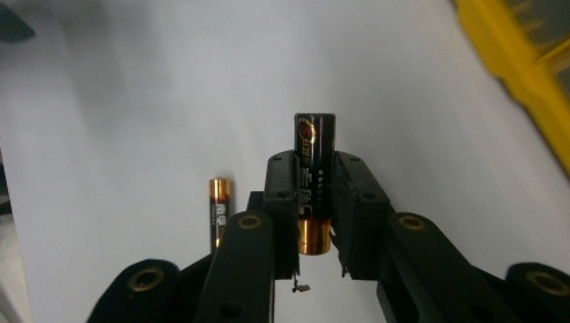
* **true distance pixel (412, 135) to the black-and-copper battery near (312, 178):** 0.15 m
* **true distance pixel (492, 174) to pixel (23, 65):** 0.37 m
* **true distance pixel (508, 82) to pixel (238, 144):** 0.19 m
